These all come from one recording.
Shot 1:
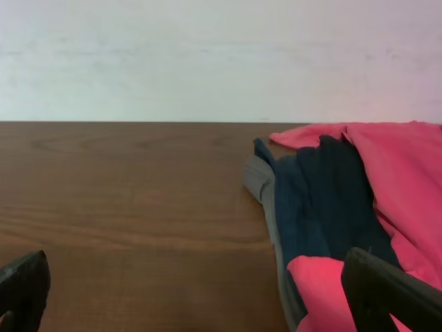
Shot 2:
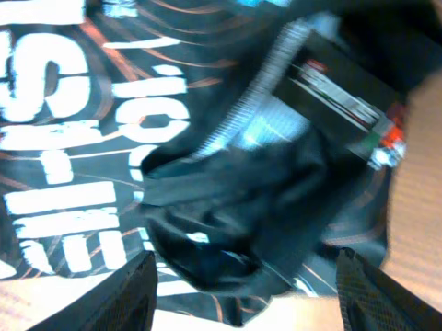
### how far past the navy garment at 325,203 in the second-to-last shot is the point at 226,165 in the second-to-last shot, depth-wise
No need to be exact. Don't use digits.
ten centimetres

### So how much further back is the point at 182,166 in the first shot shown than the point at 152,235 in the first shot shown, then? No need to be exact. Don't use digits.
thirteen centimetres

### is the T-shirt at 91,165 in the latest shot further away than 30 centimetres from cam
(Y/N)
N

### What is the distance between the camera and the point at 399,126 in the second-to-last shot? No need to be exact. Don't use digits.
fifty-six centimetres

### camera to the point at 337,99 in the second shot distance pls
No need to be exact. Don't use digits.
twelve centimetres

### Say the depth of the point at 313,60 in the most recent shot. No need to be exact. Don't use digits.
twelve centimetres

